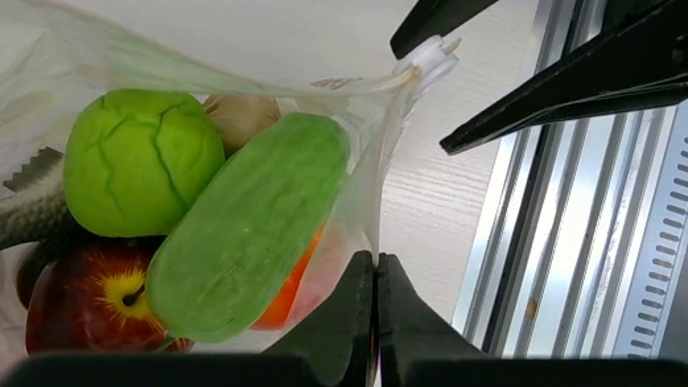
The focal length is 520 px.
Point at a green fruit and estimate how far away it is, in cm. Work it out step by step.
Position in the image: (144, 149)
Endpoints: (143, 90), (143, 235)
Size in the image = 235 − 90 = 145 px
Physical size ≈ 6.1 cm
Depth = focal length × physical size / size in the image = 520 × 6.1 / 145 = 21.9 cm
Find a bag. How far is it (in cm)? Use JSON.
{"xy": [42, 57], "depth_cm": 31.3}
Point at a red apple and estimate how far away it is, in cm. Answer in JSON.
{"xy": [89, 304], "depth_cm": 21.5}
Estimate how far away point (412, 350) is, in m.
0.080
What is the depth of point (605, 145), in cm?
39.6
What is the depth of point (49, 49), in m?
0.314
